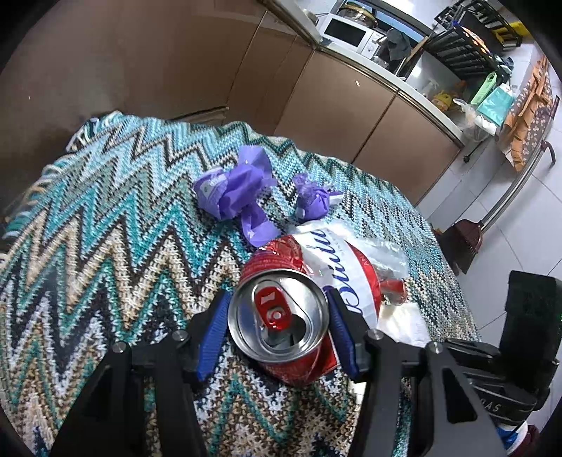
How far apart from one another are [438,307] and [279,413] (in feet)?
0.790

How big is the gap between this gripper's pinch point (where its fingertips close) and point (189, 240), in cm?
7.0

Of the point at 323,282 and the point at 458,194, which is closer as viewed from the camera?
the point at 323,282

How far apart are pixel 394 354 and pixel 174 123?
31.6cm

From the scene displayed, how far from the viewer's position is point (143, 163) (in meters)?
0.170

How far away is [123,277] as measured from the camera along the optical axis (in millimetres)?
104

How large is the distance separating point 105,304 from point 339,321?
125 mm

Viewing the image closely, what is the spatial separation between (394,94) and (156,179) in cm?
106.9

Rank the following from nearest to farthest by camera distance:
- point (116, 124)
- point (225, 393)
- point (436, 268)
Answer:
1. point (225, 393)
2. point (116, 124)
3. point (436, 268)

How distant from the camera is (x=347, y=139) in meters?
0.975

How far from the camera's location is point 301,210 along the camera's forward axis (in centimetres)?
18.8

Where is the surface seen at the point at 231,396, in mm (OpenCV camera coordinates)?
(-25, 85, 89)

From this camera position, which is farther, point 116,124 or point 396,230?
point 396,230

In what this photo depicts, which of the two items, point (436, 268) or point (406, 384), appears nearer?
point (406, 384)

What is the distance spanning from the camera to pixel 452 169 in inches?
31.50

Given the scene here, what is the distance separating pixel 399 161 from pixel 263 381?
3.760 feet

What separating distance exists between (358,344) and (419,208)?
121.8cm

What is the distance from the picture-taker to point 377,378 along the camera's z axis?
0.053 meters

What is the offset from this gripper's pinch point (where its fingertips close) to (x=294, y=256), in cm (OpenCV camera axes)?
(1.0, -2.2, 0.4)

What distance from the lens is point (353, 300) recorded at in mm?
122

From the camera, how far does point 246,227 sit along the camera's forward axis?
163 mm

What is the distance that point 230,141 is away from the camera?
24.7cm

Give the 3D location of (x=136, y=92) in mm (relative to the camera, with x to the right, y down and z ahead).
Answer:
(-216, -218, 219)

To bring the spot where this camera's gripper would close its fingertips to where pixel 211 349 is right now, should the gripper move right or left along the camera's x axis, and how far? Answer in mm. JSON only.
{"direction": "left", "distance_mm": 27}

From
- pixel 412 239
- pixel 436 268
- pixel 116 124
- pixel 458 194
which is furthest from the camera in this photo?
pixel 458 194

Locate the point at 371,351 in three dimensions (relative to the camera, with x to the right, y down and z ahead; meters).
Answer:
(0.036, 0.045, 0.069)

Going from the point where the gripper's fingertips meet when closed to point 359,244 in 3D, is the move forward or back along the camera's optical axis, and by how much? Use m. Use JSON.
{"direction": "forward", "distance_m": 0.037}
